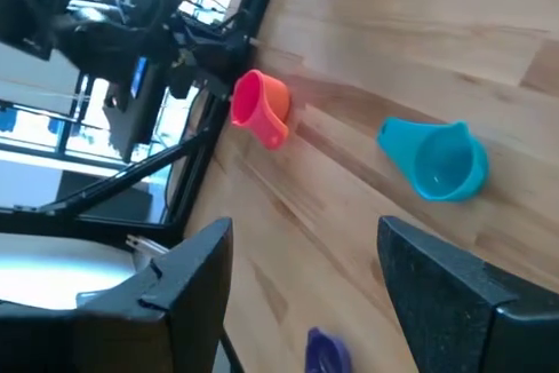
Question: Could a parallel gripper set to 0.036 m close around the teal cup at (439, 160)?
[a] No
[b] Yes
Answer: a

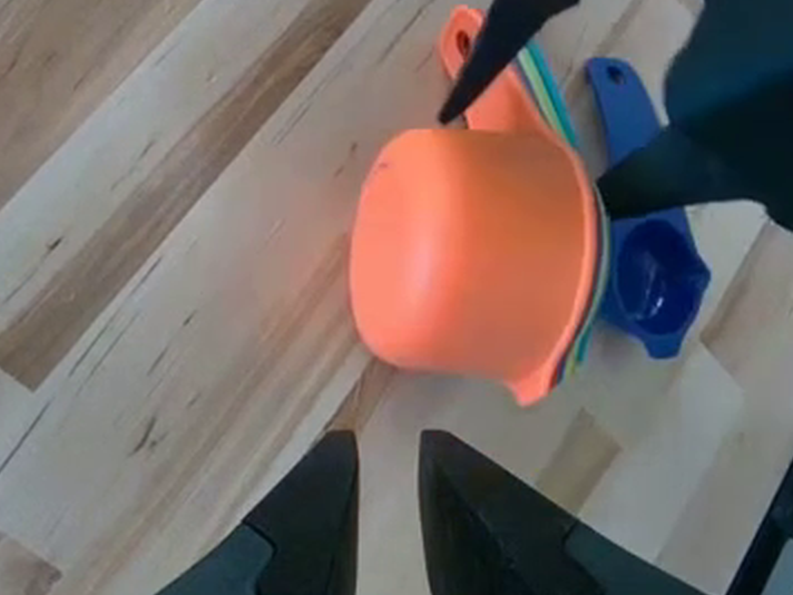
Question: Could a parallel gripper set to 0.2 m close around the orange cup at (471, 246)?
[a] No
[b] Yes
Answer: b

